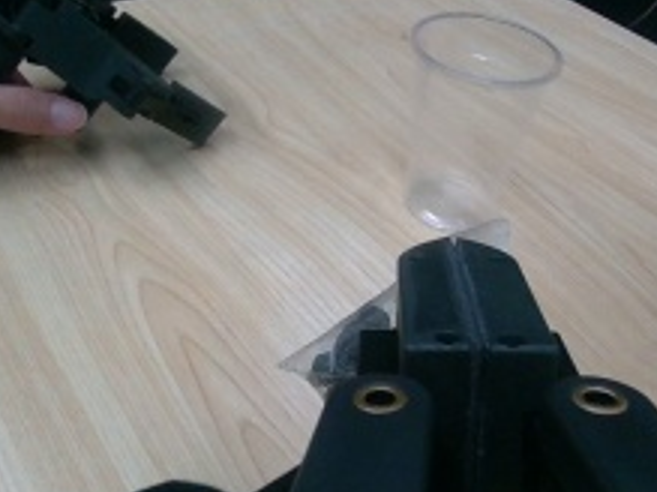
What is the depth value of pixel (211, 13)?
a. 51.0cm b. 92.2cm
a
distance from camera to pixel (124, 79)?
a. 65.9cm b. 15.3cm c. 31.7cm d. 137.1cm
c
how far away is pixel (112, 319) from the camera in this shot
a. 56.1cm b. 28.5cm
b
Camera-to-pixel (37, 112) range?
a. 18.2cm b. 32.8cm
b
Estimate the distance from the camera to pixel (79, 223).
a. 20.6cm b. 32.8cm
b
Say the depth of pixel (544, 364).
a. 4.8cm b. 7.9cm
b
